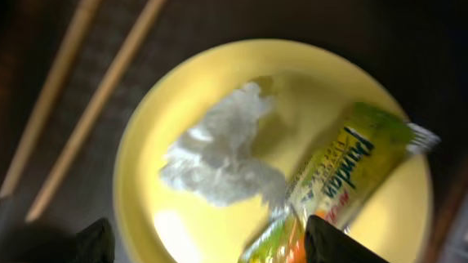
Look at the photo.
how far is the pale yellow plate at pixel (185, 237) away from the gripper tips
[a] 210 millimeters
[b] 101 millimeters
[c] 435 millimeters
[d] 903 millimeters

[b] 101 millimeters

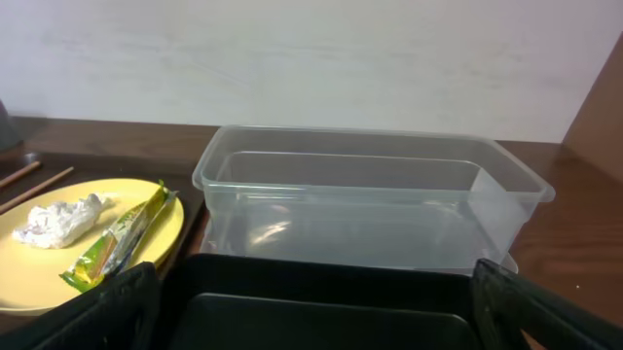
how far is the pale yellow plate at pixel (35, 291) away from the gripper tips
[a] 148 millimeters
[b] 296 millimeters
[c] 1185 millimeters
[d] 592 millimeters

[b] 296 millimeters

